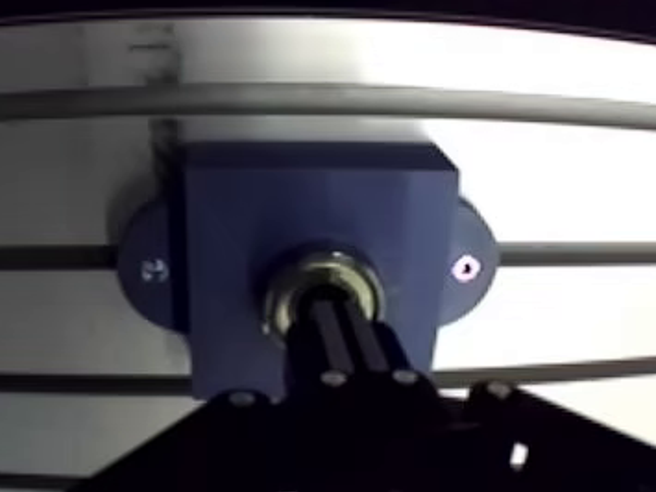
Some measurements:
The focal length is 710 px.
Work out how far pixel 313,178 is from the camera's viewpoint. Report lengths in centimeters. 18.7
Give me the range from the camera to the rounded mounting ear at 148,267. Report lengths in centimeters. 20.7
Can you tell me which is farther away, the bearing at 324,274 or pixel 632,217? pixel 632,217
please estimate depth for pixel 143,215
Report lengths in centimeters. 20.3
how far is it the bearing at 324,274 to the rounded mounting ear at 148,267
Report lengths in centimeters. 5.5
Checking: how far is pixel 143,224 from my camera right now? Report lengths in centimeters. 20.3
